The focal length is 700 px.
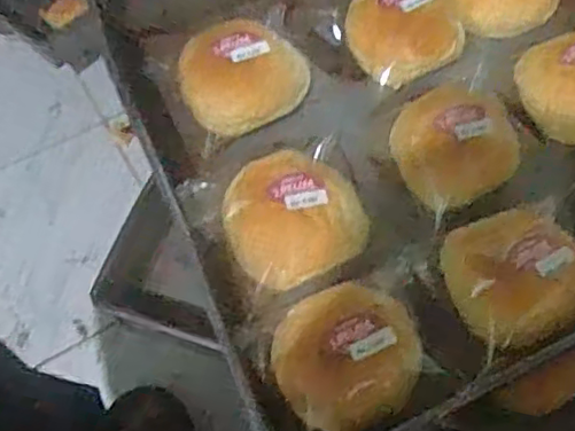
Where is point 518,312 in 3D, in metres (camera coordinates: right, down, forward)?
(0.150, 0.063, 0.438)

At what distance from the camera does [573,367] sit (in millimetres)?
499

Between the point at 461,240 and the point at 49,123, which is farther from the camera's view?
the point at 49,123

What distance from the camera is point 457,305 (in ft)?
1.51

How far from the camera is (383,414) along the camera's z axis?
17.42 inches

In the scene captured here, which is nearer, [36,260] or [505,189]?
[505,189]

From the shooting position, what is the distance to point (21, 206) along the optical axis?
1.01 meters

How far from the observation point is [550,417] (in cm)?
49.8

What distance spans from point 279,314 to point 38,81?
70.9cm

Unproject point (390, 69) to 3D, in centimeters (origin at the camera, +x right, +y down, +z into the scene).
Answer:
(8.4, -11.7, 55.3)

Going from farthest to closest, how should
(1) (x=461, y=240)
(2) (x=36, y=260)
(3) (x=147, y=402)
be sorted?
(2) (x=36, y=260) → (3) (x=147, y=402) → (1) (x=461, y=240)

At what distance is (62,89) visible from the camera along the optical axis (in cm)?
105.6

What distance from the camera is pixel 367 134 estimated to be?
0.56 meters

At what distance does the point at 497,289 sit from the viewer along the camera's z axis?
0.45 meters

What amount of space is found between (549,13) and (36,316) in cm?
72.1

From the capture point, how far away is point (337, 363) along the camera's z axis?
1.447ft

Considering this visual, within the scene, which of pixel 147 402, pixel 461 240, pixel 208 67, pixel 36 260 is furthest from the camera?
pixel 36 260

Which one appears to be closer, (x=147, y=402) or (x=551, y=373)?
(x=551, y=373)

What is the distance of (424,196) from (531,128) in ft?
0.35

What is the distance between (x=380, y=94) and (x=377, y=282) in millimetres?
160

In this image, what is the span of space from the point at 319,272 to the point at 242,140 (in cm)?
12.6

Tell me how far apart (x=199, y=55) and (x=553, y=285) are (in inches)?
12.20

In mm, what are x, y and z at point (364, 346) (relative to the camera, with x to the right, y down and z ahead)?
(50, 82, 440)
